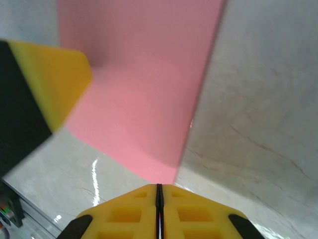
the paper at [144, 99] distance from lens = 4.1 inches
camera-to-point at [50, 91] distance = 2.9 inches
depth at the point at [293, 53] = 2.6 inches
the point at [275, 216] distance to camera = 3.5 inches
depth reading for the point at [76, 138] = 5.9 inches
